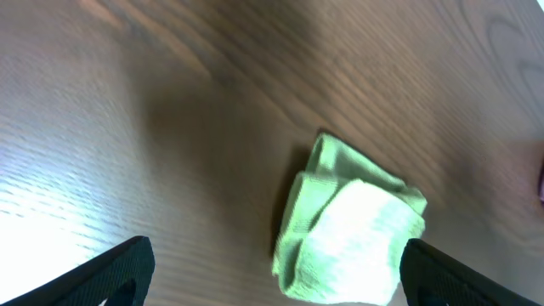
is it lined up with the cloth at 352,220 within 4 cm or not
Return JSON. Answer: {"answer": false}
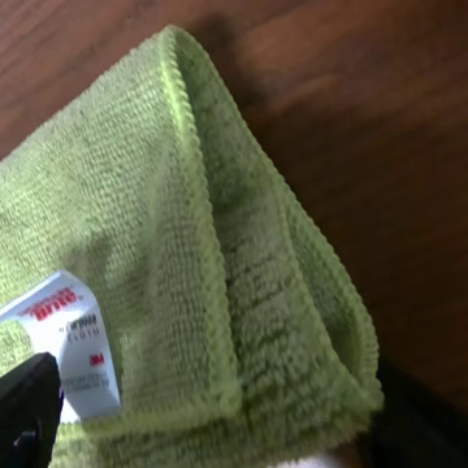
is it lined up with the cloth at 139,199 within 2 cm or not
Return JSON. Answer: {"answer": false}
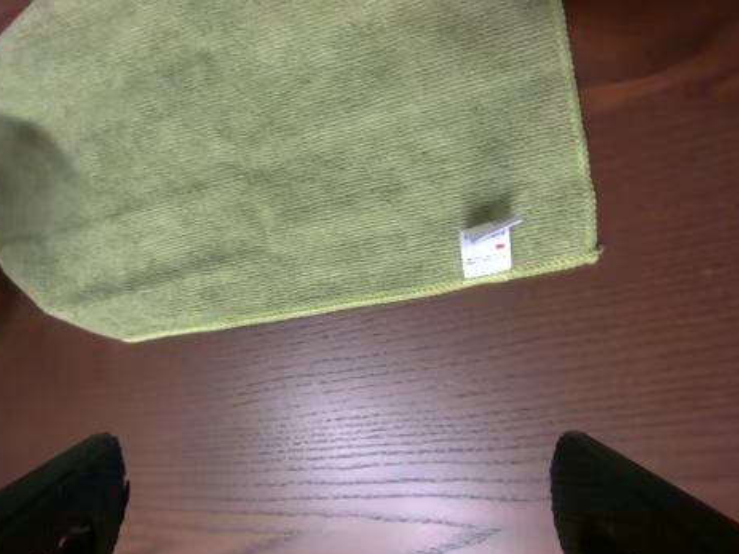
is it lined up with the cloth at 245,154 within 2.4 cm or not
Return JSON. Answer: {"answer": false}
